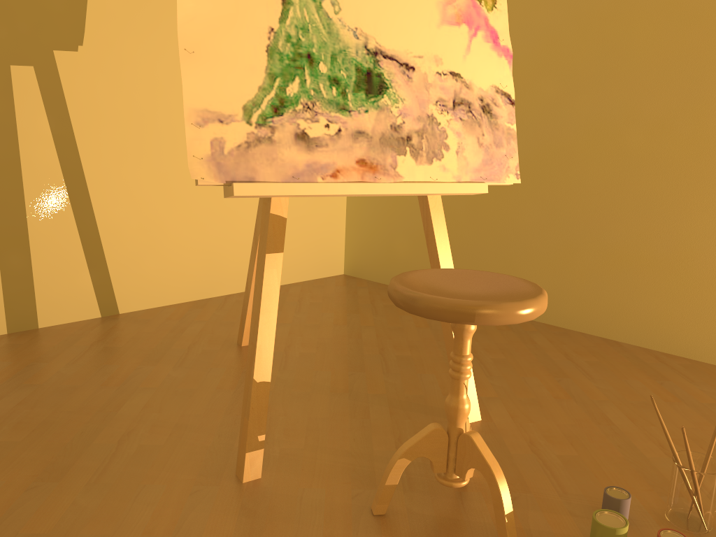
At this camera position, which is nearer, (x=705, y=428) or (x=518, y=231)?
(x=705, y=428)

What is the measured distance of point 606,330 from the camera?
113 inches

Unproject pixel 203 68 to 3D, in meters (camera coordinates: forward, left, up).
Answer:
(1.43, 0.36, 0.46)

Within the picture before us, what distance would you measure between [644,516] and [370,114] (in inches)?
47.8

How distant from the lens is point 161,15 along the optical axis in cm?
285

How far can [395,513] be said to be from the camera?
145cm

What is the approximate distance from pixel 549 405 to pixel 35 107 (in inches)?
90.6

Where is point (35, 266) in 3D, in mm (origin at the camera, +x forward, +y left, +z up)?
(2630, 1369, 7)

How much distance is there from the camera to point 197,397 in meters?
2.04

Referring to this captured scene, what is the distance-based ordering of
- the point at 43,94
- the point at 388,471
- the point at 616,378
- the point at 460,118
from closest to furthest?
the point at 388,471
the point at 460,118
the point at 616,378
the point at 43,94

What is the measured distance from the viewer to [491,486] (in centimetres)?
135

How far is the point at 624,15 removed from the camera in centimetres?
265

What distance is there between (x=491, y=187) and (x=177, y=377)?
1.85m

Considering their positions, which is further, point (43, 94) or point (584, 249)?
point (584, 249)

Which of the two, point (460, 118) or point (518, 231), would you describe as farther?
point (518, 231)

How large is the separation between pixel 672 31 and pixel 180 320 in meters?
2.46

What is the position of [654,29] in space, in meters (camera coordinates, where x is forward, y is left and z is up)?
(2.57, -1.23, 0.99)

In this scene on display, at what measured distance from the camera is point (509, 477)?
1.63 m

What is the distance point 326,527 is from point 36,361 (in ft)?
4.82

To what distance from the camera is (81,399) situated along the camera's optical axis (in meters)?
1.99

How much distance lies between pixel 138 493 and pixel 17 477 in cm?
32

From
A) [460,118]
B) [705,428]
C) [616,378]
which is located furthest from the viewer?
[616,378]

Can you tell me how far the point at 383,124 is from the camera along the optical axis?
66.6 inches
